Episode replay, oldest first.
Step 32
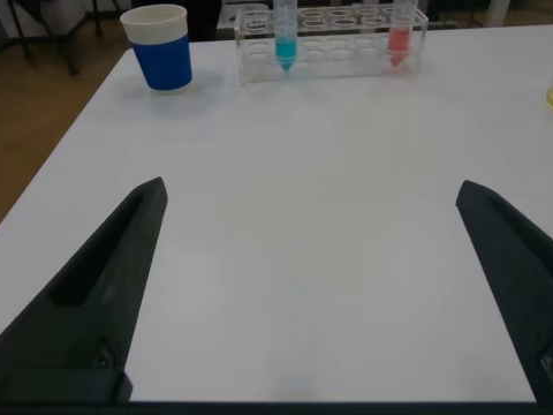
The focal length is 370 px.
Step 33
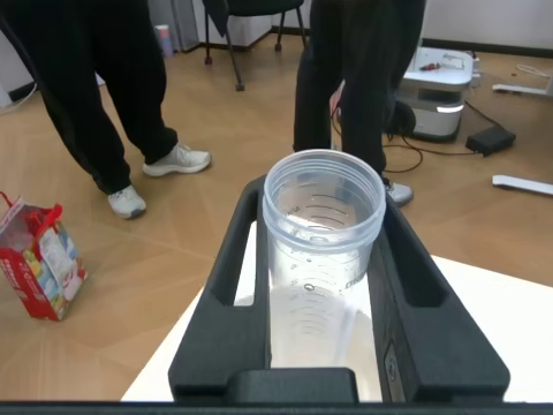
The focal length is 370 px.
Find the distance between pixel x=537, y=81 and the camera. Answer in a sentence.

I'd say 221.4 centimeters.

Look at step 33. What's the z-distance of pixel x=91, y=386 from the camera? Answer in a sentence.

It's about 92.5 centimeters away.

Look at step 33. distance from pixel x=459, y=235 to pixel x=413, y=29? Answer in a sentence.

It's about 69.4 centimeters.

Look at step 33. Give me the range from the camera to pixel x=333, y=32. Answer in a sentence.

It's 111.0 centimeters away.

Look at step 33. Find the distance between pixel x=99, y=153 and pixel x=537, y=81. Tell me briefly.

About 245.7 centimeters apart.

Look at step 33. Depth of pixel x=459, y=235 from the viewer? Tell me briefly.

Around 125.6 centimeters.

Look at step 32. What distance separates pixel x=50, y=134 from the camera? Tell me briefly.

Depth: 179.8 centimeters.

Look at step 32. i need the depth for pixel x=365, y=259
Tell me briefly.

28.2 centimeters.

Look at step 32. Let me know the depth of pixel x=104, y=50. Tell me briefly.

Depth: 257.8 centimeters.

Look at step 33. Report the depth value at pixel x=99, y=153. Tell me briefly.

126.8 centimeters, roughly.

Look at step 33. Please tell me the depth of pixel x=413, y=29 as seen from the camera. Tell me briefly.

93.6 centimeters, roughly.

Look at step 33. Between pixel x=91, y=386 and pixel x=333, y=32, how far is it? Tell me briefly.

Around 117.1 centimeters.

